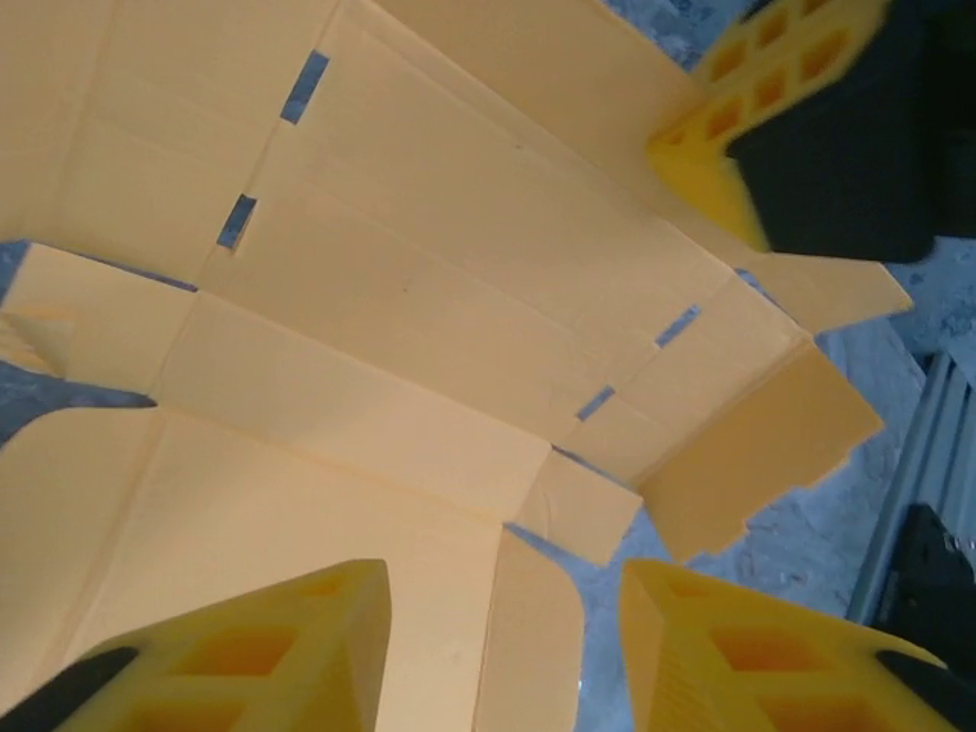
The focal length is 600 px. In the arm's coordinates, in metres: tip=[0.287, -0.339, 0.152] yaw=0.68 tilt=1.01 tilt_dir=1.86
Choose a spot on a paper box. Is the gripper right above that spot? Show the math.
Paper box: at (452, 288)
Going straight down, the gripper lands at: (291, 624)
Gap right in the image ≈ 0.022 m
Gap up in the image ≈ 0.104 m
Image right, in the arm's axes = (cos(yaw), sin(yaw)) = (cos(0.68), sin(0.68)) = (0.778, 0.629)
Image up, in the arm's axes = (-sin(yaw), cos(yaw)) = (-0.629, 0.778)
Move = gap right × image right + gap up × image up = 0.022 × (0.778, 0.629) + 0.104 × (-0.629, 0.778) = (-0.048, 0.095) m
Target = tip + move = (0.287, -0.339) + (-0.048, 0.095) = (0.239, -0.244) m
Length of the move = √((-0.048)² + 0.095²) = 0.106 m
Lined up (within 0.02 m)? 0.106 ≥ 0.02, so no
